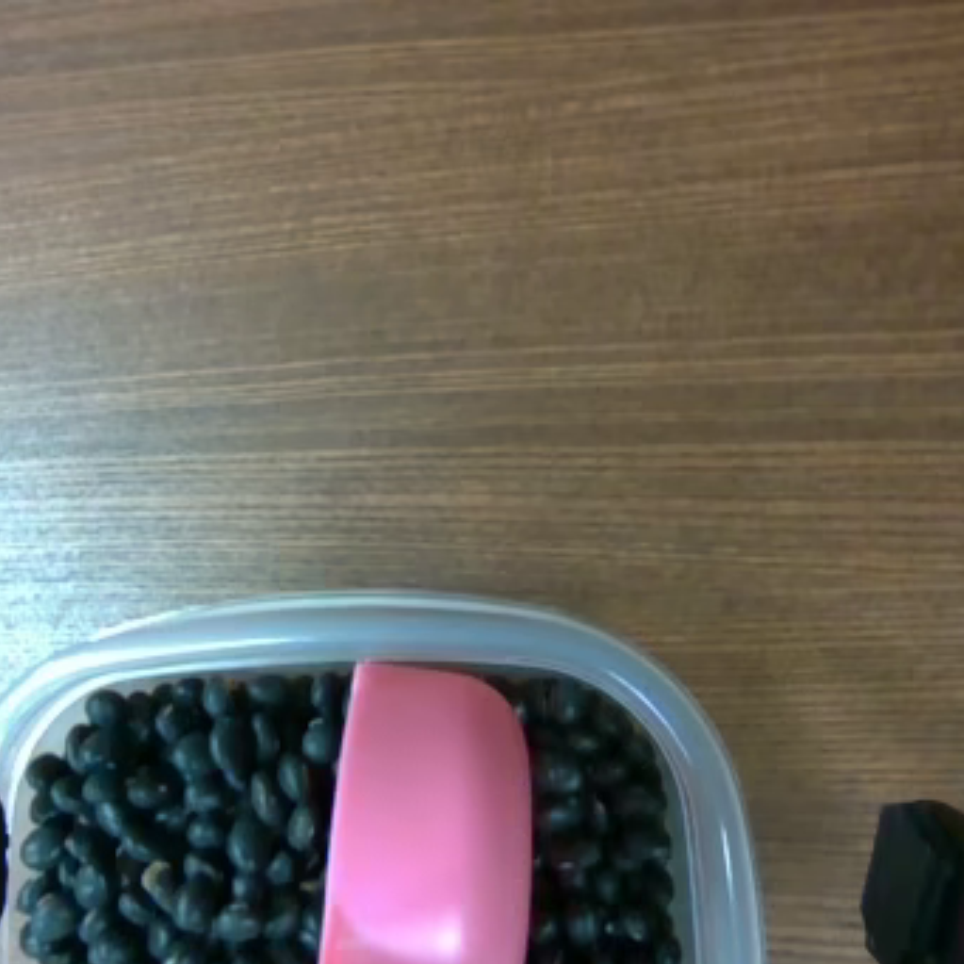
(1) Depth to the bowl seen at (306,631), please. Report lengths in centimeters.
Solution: about 18.1 cm
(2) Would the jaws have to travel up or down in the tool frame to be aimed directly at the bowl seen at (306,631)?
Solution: down
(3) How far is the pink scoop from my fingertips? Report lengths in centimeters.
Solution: about 6.5 cm
